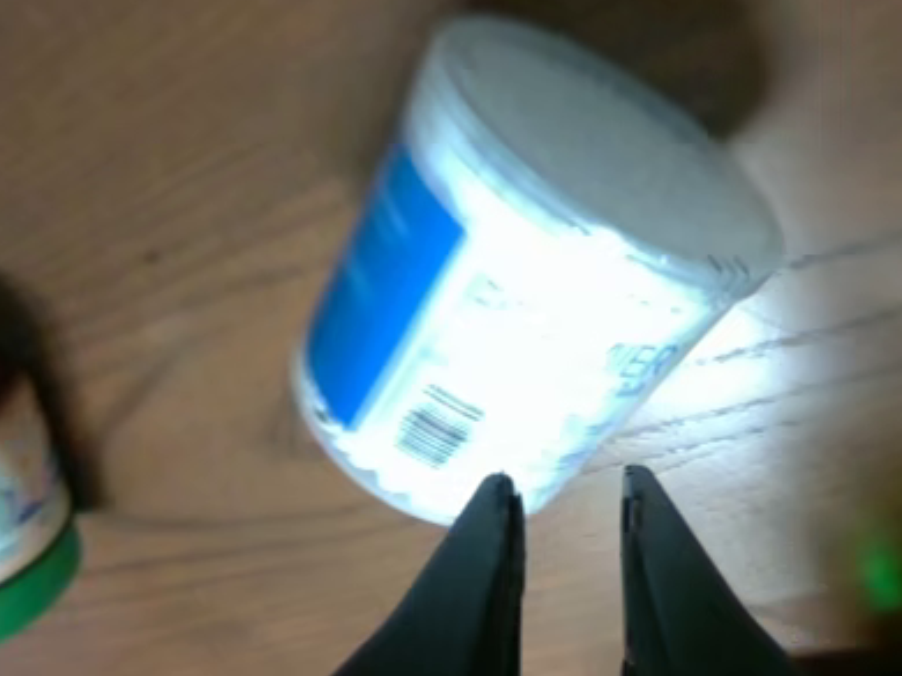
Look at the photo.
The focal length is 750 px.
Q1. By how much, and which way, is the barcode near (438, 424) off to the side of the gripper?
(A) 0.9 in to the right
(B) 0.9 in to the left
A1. B

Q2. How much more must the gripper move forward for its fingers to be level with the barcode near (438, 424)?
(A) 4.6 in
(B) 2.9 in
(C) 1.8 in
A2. C

